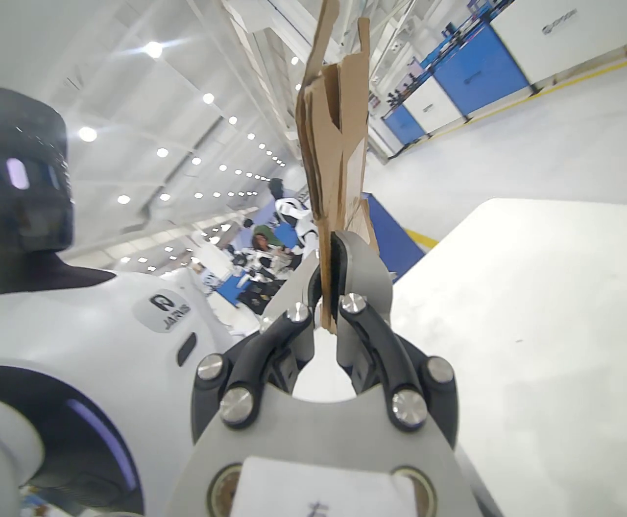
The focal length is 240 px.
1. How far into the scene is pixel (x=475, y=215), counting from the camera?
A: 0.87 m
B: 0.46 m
A
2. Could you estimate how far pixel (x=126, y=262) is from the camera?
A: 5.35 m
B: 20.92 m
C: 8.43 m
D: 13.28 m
A
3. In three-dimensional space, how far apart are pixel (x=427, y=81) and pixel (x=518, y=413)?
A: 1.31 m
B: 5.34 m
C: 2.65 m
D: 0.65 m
B
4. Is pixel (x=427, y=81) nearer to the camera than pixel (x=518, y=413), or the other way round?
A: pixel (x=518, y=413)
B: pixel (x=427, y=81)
A
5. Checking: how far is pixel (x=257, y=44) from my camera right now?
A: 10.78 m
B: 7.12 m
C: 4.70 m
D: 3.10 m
C
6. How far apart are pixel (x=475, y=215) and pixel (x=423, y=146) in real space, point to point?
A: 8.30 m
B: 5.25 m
B
